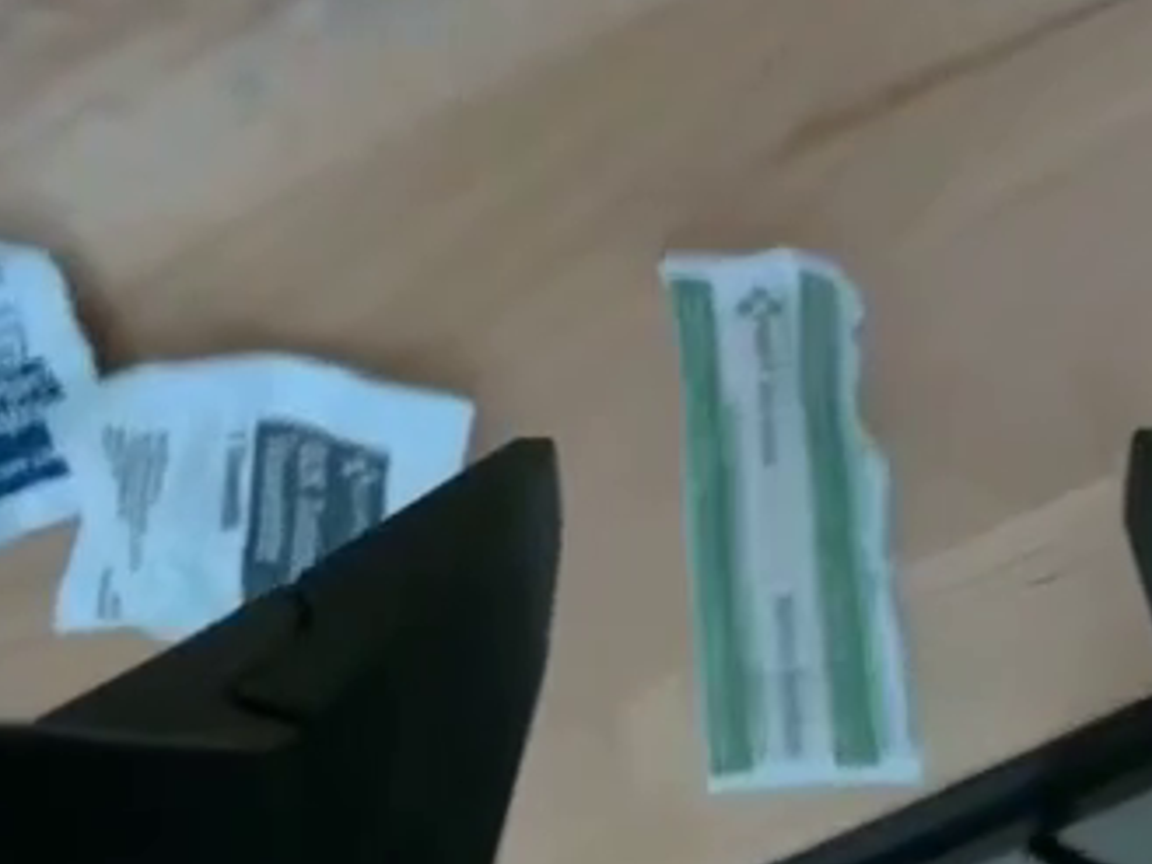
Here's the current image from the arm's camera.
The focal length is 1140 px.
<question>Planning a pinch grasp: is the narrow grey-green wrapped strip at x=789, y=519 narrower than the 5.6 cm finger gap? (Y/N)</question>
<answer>Y.</answer>
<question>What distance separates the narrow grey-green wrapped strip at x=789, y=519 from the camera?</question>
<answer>16.5 cm.</answer>
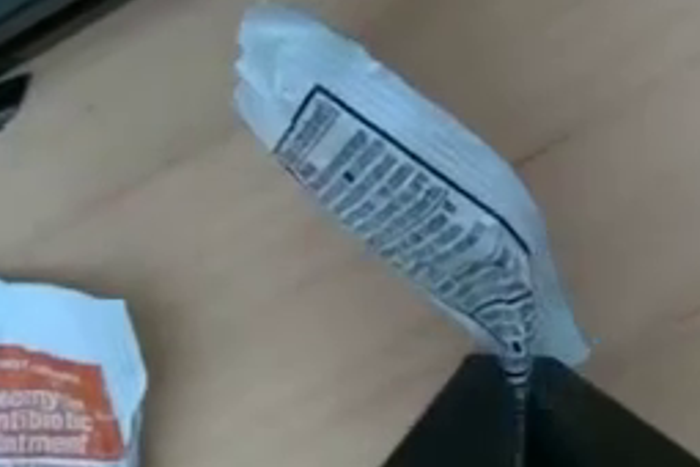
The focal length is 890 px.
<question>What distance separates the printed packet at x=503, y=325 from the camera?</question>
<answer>10.4 cm.</answer>
